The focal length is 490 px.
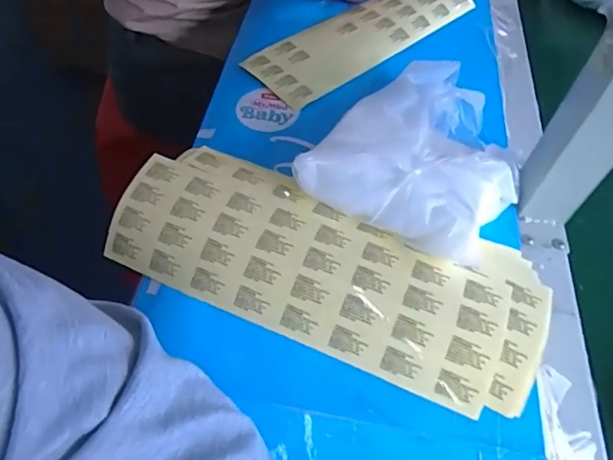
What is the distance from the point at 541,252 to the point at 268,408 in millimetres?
257

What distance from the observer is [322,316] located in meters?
0.349

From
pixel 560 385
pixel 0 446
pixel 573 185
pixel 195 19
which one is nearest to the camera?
pixel 0 446

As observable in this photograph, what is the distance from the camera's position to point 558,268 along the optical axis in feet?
1.352

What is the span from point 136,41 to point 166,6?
0.260 ft

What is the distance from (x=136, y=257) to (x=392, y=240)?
0.198 metres

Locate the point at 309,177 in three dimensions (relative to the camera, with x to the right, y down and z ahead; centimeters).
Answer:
(0.2, -4.1, 38.0)

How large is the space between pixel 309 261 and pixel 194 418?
0.147m

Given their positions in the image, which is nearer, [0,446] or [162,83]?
[0,446]

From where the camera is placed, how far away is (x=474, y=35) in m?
0.572

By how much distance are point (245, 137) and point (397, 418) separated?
0.907ft

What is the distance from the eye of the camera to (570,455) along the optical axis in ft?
1.076

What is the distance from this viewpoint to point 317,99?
495 millimetres

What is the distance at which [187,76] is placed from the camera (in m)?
0.718

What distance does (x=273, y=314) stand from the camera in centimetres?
35.6

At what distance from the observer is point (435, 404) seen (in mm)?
332

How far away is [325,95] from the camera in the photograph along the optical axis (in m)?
0.497

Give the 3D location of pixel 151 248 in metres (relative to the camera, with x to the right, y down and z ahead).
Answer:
(-0.121, 0.014, 0.375)

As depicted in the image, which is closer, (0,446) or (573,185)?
(0,446)

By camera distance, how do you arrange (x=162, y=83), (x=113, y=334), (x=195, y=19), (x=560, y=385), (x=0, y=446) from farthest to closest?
(x=162, y=83), (x=195, y=19), (x=560, y=385), (x=113, y=334), (x=0, y=446)

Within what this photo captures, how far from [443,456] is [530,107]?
0.380m

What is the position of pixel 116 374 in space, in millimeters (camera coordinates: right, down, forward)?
(-88, 67, 227)

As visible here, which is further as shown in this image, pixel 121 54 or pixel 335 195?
pixel 121 54
